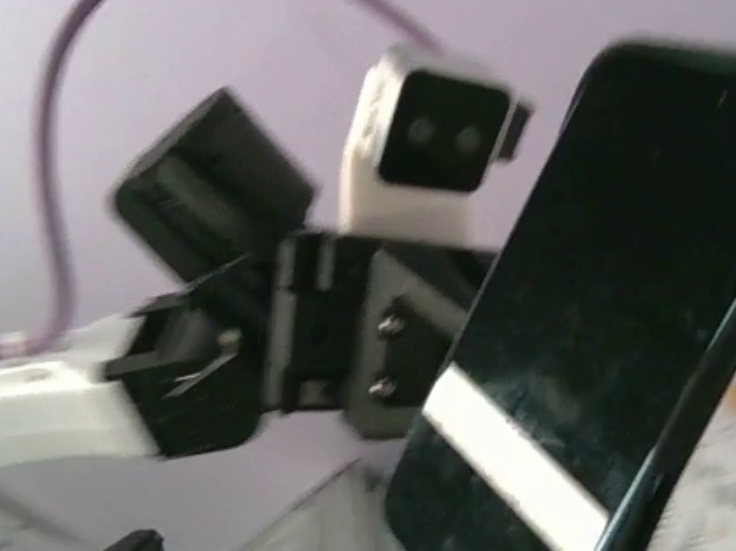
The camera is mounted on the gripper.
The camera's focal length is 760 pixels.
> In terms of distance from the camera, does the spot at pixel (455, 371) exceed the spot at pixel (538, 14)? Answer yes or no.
No.
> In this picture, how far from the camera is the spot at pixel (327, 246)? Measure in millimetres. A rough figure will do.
Around 250mm.
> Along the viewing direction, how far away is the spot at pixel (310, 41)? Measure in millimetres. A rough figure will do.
Around 664mm.
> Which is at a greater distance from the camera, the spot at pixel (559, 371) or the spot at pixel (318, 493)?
The spot at pixel (318, 493).
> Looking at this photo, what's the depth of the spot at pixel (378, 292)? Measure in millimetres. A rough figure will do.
Around 243mm.
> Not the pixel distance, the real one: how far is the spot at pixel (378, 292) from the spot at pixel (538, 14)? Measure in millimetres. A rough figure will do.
Around 511mm.
